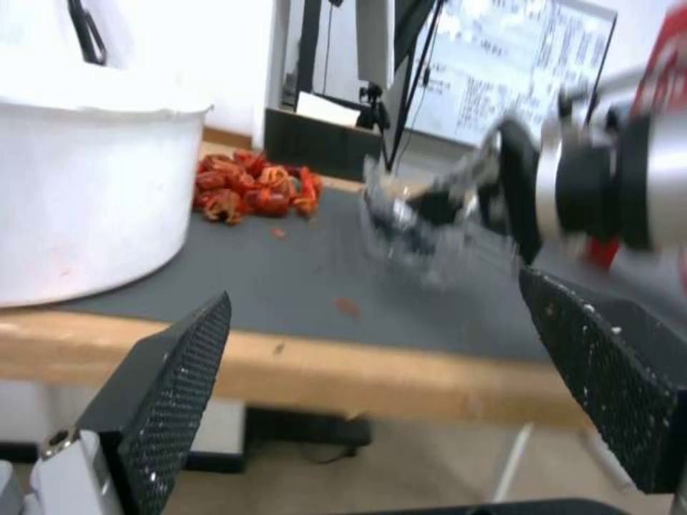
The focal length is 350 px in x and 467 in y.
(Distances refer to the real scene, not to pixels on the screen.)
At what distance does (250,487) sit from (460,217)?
1.002 meters

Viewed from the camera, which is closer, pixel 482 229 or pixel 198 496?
pixel 482 229

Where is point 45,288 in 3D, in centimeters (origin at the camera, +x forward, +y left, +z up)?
(18.7, 16.1, -1.2)

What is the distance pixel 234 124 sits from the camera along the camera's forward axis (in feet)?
2.485

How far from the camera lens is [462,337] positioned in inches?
10.44

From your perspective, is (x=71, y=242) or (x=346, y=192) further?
(x=346, y=192)

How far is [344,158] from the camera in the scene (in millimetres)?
677

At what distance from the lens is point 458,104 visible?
8.552ft

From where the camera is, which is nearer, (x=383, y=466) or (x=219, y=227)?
(x=219, y=227)

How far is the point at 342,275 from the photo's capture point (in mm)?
311

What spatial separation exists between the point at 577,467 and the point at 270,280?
161.5 cm

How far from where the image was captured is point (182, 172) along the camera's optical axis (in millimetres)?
237

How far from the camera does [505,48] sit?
2.545m

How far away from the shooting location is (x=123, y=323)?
0.199 meters

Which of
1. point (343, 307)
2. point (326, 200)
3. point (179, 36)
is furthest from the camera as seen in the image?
point (179, 36)

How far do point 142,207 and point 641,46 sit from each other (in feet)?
12.203

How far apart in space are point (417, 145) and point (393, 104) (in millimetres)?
520

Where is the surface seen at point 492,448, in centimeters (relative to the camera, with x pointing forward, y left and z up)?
(136.8, -59.6, -56.2)

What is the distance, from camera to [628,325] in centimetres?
8.0

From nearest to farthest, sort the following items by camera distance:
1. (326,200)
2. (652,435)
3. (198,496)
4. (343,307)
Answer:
(652,435) → (343,307) → (326,200) → (198,496)

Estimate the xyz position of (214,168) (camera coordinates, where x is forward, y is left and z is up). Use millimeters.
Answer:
(410, 151, 81)

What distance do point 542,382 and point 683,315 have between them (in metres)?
0.319

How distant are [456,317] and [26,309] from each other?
0.286m
